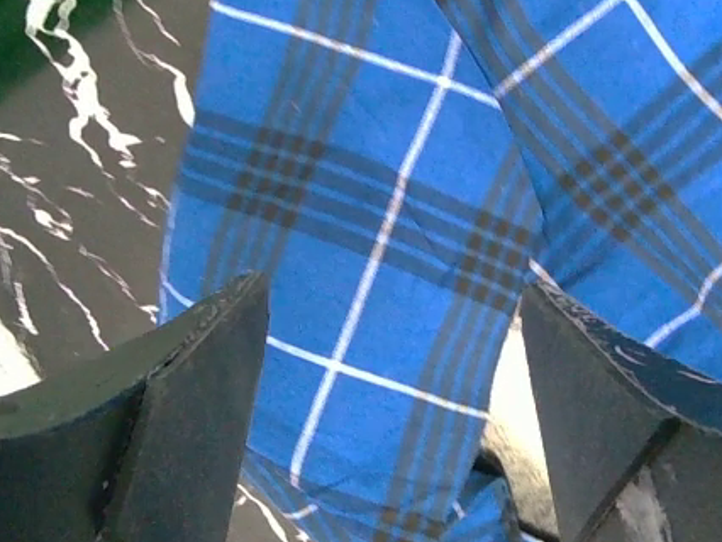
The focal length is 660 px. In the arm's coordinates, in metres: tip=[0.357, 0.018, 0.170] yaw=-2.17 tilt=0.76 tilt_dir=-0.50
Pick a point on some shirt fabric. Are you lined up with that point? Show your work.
Shirt fabric: at (600, 44)
Going straight down, the gripper lands at: (426, 218)
Offset right in the image ≈ 0.072 m
Offset up in the image ≈ 0.074 m
Image right, in the arm's axes = (cos(yaw), sin(yaw)) = (cos(-2.17), sin(-2.17)) = (-0.564, -0.826)
Image up, in the arm's axes = (-sin(yaw), cos(yaw)) = (0.826, -0.564)
Move = offset right × image right + offset up × image up = 0.072 × (-0.564, -0.826) + 0.074 × (0.826, -0.564) = (0.021, -0.101) m
New position = tip + move = (0.357, 0.018) + (0.021, -0.101) = (0.378, -0.083) m
Distance to move = √(0.021² + (-0.101)²) = 0.103 m
Lined up (within 0.02 m)? 0.103 ≥ 0.02, so no
